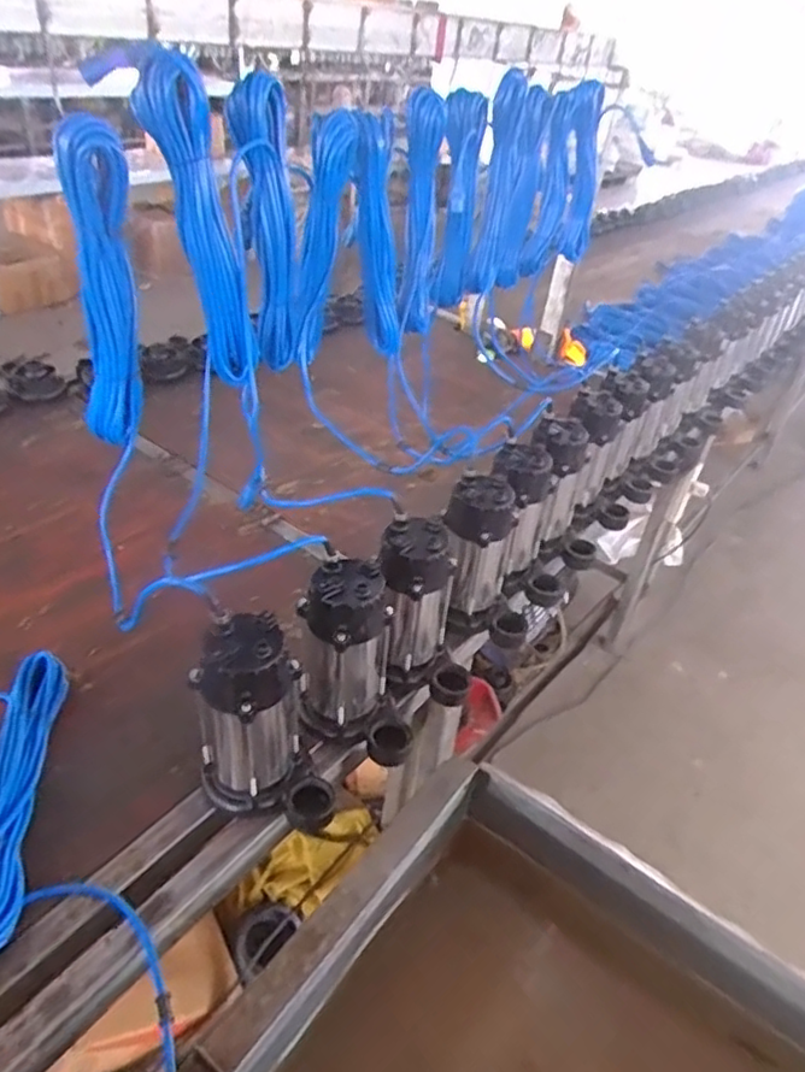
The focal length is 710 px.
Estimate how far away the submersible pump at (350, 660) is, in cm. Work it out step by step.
Edges: (344, 557), (343, 741)
Actual size ≈ 22.4 cm
Size in the image = √((344 - 343)² + (741 - 557)²) = 184 px
Distance from the camera = focal length × actual size / size in the image = 710 × 22.4 / 184 = 86.4 cm
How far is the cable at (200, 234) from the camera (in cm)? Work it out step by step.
Edges: (153, 49), (249, 379)
Actual size ≈ 41.6 cm
Size in the image = √((249 - 153)² + (379 - 49)²) = 344 px
Distance from the camera = focal length × actual size / size in the image = 710 × 41.6 / 344 = 85.9 cm
